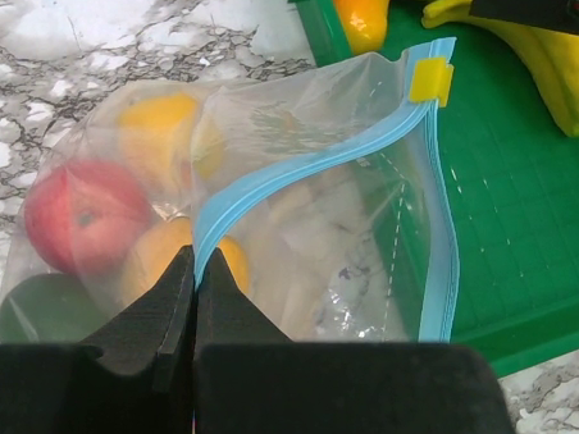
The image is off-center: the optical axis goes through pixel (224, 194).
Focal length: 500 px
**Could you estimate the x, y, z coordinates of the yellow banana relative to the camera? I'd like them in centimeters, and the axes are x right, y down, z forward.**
(26.7, -10.0, 38.8)

